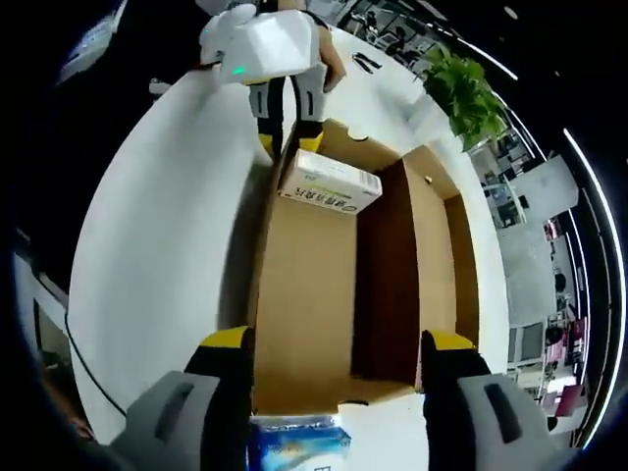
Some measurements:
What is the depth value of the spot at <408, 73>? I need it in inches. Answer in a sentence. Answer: The spot at <408, 73> sits 41.7 inches from the camera.
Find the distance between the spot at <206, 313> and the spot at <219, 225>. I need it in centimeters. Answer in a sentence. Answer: The distance of the spot at <206, 313> from the spot at <219, 225> is about 9.8 centimeters.
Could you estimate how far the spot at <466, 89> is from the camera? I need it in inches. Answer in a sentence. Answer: In camera coordinates, the spot at <466, 89> has a depth of 14.1 inches.
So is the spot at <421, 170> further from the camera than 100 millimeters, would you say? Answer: yes
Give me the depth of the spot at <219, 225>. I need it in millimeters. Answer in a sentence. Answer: The distance between the lens and the spot at <219, 225> is 209 millimeters.
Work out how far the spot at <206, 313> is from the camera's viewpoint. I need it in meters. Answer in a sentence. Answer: The spot at <206, 313> has a depth from the camera of 0.174 meters.
